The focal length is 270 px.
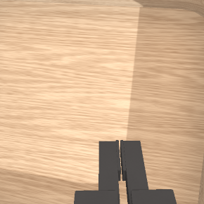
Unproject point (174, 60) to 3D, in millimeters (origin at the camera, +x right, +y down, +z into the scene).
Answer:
(71, -41, 260)

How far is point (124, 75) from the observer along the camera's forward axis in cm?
27.1

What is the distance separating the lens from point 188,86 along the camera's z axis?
0.259 meters

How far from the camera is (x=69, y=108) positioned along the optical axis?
285 mm

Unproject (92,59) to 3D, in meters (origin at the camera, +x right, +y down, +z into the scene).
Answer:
(-0.010, -0.044, 0.276)

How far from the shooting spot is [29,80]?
292mm

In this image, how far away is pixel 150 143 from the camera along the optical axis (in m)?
0.271

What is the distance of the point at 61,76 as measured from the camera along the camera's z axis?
11.19 inches

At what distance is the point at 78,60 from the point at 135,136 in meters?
0.098

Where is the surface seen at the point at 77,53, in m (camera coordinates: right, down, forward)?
(-0.026, -0.051, 0.279)

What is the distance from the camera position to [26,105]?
295mm

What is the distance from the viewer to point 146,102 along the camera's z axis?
0.881 ft

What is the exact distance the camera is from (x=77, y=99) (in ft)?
0.927
